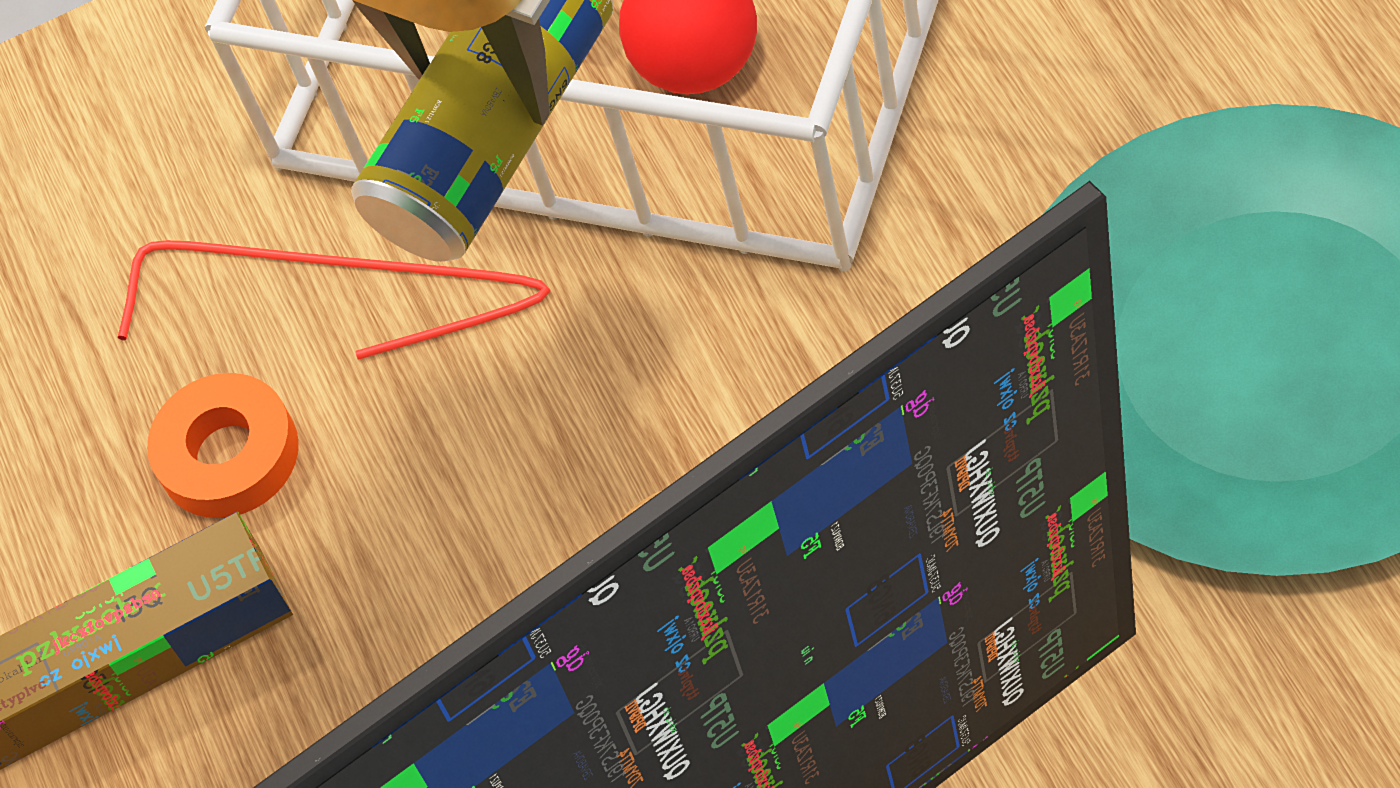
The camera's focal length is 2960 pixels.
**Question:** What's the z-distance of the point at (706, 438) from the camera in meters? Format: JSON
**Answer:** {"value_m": 1.42}

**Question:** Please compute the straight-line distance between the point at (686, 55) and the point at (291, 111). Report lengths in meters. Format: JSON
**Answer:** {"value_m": 0.22}

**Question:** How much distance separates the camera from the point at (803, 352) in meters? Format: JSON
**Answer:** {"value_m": 1.43}

